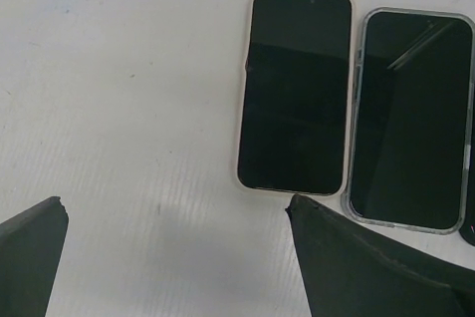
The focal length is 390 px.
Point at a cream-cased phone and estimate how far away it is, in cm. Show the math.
Pixel: (295, 93)
Edge pixels: (245, 87), (345, 95)
Size in the image = √((345 − 245)² + (95 − 87)²) = 100 px
Real size ≈ 6.9 cm
Depth = focal length × real size ÷ size in the image = 390 × 6.9 ÷ 100 = 26.9 cm
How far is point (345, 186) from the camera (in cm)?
25.8
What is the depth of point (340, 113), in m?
0.265
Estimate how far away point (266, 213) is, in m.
0.267
